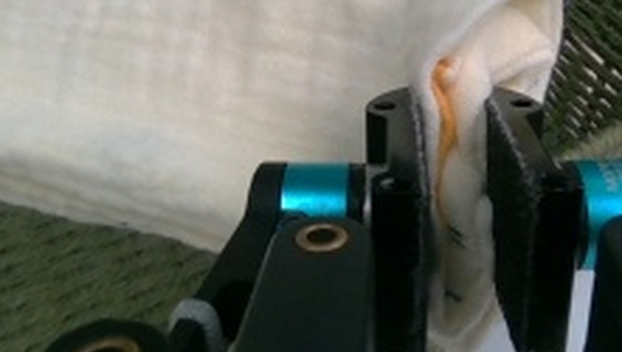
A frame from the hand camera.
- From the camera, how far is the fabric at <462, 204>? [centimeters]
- approximately 9.5 centimeters
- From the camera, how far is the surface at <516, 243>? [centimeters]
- approximately 8.0 centimeters
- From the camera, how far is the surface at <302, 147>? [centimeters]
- approximately 14.9 centimeters
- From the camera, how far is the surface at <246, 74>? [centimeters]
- approximately 15.1 centimeters
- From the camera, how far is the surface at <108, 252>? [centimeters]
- approximately 30.2 centimeters
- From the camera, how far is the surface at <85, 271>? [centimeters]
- approximately 29.8 centimeters
